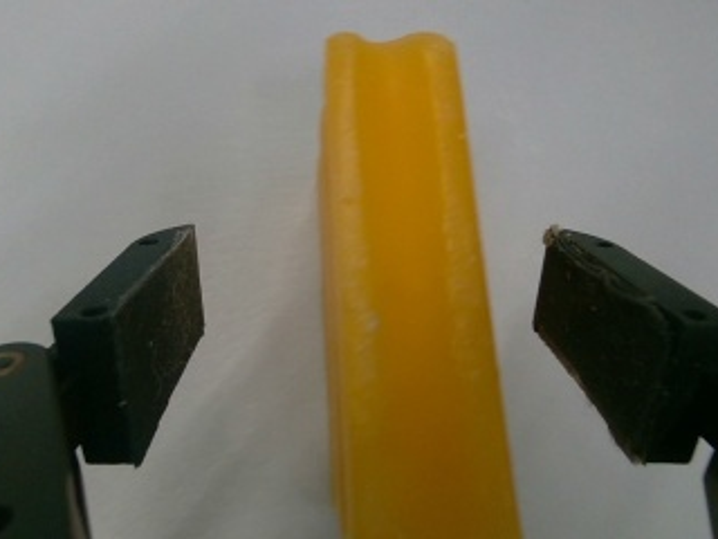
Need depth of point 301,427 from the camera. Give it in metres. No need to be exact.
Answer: 0.15 m
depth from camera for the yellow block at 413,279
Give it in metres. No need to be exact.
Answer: 0.09 m
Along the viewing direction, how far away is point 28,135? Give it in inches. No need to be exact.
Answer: 6 in
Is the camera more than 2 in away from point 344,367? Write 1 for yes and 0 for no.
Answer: 1
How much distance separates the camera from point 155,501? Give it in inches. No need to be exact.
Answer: 5 in
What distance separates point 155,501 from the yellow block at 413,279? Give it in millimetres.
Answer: 106 mm
